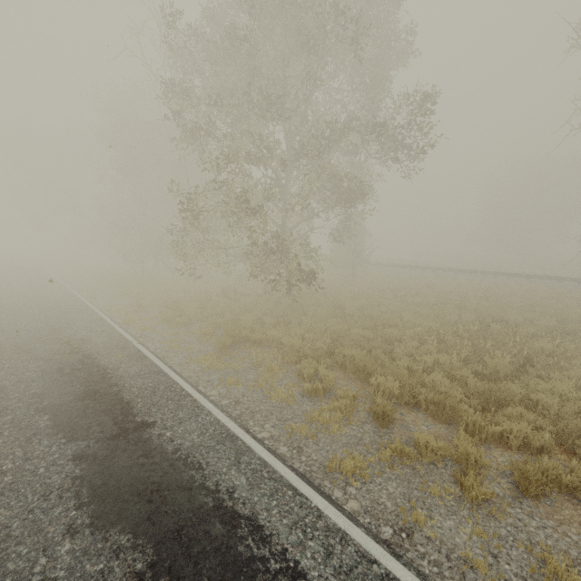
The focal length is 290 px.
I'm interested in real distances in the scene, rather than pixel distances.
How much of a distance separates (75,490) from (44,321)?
10.3 m

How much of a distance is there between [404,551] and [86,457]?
15.7 ft

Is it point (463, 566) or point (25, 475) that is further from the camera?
point (25, 475)

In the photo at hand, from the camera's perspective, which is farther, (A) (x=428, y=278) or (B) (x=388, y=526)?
(A) (x=428, y=278)

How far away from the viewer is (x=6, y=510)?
3.71 m

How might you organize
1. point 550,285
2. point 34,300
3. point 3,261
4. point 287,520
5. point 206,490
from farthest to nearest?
point 3,261
point 550,285
point 34,300
point 206,490
point 287,520

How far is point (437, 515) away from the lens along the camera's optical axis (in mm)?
4020

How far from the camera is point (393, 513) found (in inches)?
159

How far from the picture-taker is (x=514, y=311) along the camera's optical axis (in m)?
13.4

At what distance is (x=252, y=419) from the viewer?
5996 mm

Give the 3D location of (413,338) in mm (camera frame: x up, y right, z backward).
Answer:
(-1718, 4433, -10469)

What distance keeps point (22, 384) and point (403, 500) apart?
836 cm

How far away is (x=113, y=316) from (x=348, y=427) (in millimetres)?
11923

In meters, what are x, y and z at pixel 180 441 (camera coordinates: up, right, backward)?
(-2.64, -1.93, -5.07)

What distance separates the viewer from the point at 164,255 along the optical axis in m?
23.0

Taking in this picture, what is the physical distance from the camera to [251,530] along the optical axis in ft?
11.7

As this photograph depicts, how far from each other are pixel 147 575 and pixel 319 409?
382 cm

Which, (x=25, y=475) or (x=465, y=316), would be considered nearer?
(x=25, y=475)

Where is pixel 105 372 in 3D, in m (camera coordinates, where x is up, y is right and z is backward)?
(-2.12, -4.78, -7.51)

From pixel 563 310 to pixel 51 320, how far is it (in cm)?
2407

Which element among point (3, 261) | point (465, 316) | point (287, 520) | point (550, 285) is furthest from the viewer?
point (3, 261)

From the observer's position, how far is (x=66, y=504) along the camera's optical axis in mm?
3816
